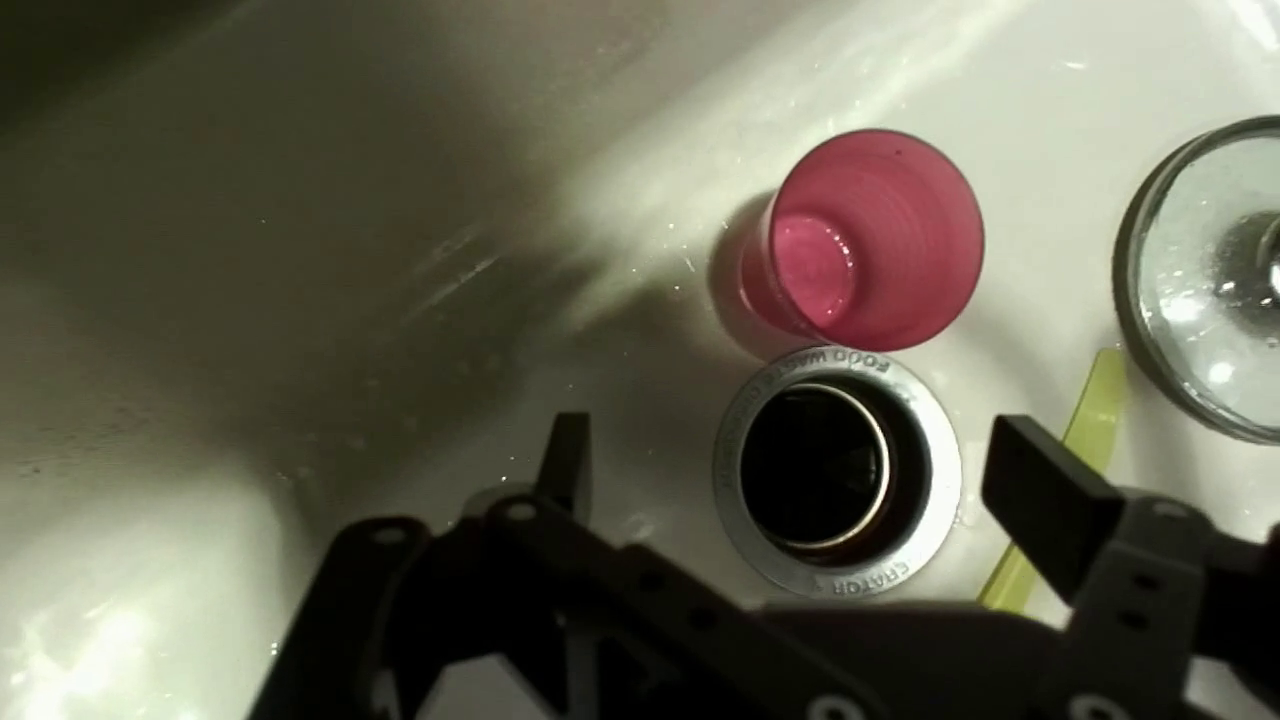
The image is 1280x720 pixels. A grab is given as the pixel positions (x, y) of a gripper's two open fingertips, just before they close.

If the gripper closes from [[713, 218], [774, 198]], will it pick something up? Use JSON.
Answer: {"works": false, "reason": "blocked"}

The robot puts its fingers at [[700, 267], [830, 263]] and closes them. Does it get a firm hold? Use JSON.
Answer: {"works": true}

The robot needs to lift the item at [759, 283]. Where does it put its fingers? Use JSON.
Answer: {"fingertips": [[739, 295], [800, 275]]}

